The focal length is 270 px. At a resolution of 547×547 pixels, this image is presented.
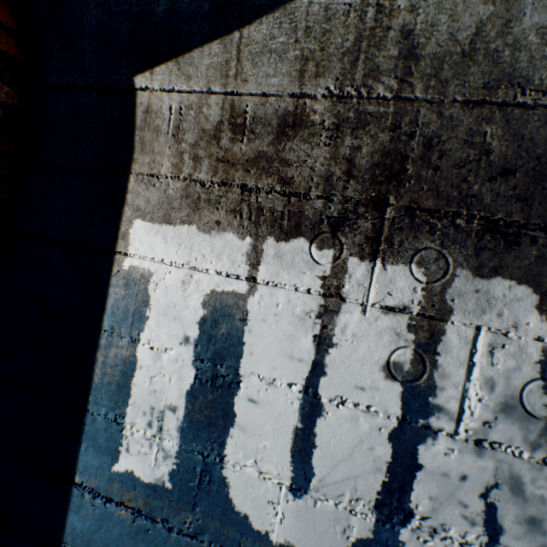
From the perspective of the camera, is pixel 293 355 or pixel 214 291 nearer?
pixel 293 355

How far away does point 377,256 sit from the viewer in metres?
0.91

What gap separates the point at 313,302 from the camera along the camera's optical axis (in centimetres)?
95

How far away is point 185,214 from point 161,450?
92 centimetres

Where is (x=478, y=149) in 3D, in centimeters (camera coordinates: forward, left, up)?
(84, -63, 38)

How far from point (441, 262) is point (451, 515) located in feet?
2.54

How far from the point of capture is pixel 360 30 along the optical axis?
2.91ft

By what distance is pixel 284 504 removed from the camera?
95 cm

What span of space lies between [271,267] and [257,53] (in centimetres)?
77

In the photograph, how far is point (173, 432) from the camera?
3.45 feet

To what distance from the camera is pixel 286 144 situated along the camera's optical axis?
38.6 inches

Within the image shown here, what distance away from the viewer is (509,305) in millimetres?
818

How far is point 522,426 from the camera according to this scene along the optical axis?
2.63ft

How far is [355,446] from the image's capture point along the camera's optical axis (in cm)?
90

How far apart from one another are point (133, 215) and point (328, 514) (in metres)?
1.30

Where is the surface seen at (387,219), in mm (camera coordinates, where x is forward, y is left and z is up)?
(902, -376, 179)

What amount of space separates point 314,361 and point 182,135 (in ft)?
3.26

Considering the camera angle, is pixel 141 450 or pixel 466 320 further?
pixel 141 450

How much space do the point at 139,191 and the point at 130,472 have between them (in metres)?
1.13

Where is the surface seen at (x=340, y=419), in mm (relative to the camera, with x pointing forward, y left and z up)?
(916, -225, -488)
